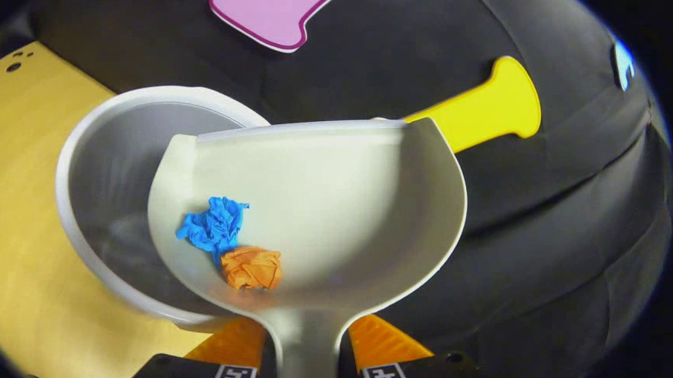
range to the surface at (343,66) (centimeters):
28.0
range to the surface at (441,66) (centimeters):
26.4
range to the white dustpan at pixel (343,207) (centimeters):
18.1
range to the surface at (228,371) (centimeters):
6.2
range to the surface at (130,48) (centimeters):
21.1
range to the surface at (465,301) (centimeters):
49.4
